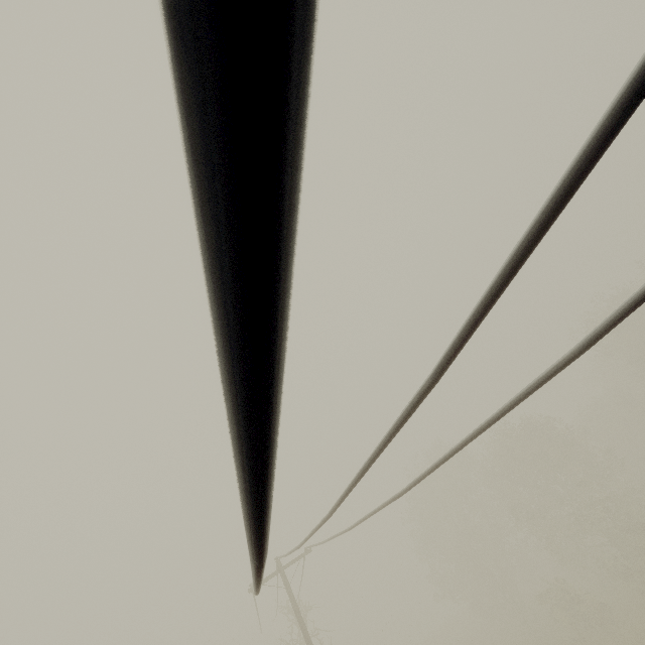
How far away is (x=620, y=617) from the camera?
22.3 meters

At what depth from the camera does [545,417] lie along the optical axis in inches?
1122

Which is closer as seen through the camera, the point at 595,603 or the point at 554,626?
the point at 595,603

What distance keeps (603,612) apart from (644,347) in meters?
20.9

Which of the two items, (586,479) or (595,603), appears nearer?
(595,603)

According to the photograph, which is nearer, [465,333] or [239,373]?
[239,373]

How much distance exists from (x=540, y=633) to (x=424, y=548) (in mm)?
12186

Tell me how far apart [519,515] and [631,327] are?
19832mm

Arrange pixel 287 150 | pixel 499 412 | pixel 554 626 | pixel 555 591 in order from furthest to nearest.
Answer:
pixel 554 626 > pixel 555 591 > pixel 499 412 > pixel 287 150

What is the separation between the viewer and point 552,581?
24.6 metres

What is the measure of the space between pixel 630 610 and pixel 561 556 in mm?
4637

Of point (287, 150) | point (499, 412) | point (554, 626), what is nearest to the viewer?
point (287, 150)

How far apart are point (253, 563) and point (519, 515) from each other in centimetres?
3466

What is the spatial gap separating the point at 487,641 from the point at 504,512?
470 inches

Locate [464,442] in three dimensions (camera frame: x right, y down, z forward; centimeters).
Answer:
(166, 141, 377)

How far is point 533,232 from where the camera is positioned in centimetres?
125

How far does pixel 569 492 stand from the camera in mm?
27844

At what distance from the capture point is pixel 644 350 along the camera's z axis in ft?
92.7
